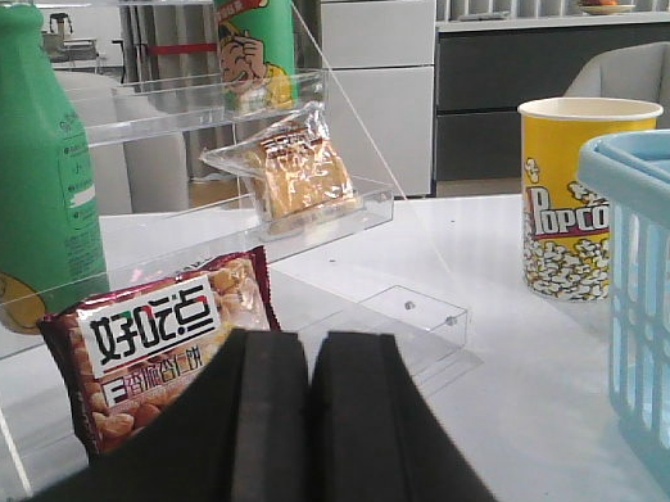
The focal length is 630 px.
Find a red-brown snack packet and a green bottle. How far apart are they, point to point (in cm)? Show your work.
Red-brown snack packet: pixel (127, 348), depth ≈ 34.6 cm
Green bottle: pixel (25, 149), depth ≈ 33.4 cm
Offset across the image ≈ 11.8 cm
Depth offset = 34.6 - 33.4 = 1.2 cm
Straight-line distance = √(offset across the image² + depth offset²) = √(11.8² + 1.2²) = 11.9 cm
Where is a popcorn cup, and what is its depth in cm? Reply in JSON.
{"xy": [564, 213], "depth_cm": 57.0}
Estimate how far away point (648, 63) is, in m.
1.701
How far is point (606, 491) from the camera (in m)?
0.365
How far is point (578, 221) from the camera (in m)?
0.567
